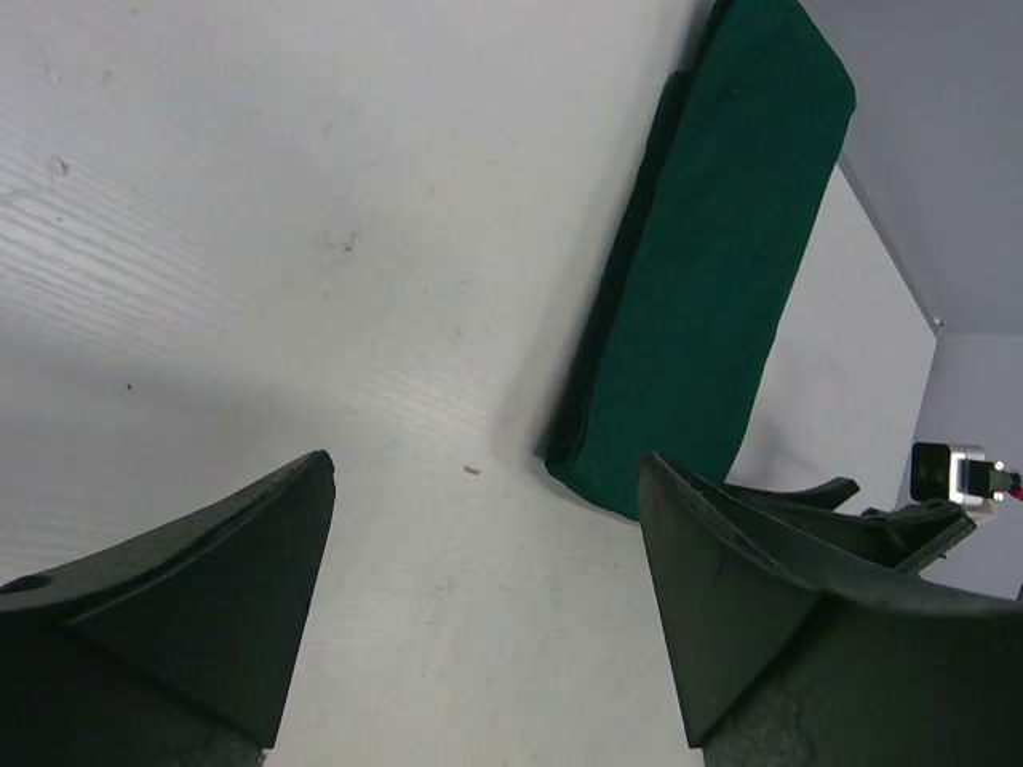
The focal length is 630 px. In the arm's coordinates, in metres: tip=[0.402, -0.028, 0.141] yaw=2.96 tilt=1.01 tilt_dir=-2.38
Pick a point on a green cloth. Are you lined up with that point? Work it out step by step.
Green cloth: pixel (747, 131)
Going straight down, the gripper lands at: (280, 403)
Error right in the image ≈ 0.273 m
Error up in the image ≈ 0.142 m
Image right, in the arm's axes = (cos(yaw), sin(yaw)) = (cos(2.96), sin(2.96)) = (-0.984, 0.181)
Image up, in the arm's axes = (-sin(yaw), cos(yaw)) = (-0.181, -0.984)
Move = error right × image right + error up × image up = 0.273 × (-0.984, 0.181) + 0.142 × (-0.181, -0.984) = (-0.294, -0.090) m
Goal = tip + move = (0.402, -0.028) + (-0.294, -0.090) = (0.108, -0.118) m
Distance to move = √((-0.294)² + (-0.090)²) = 0.307 m
Lined up (within 0.02 m)? 0.307 ≥ 0.02, so no
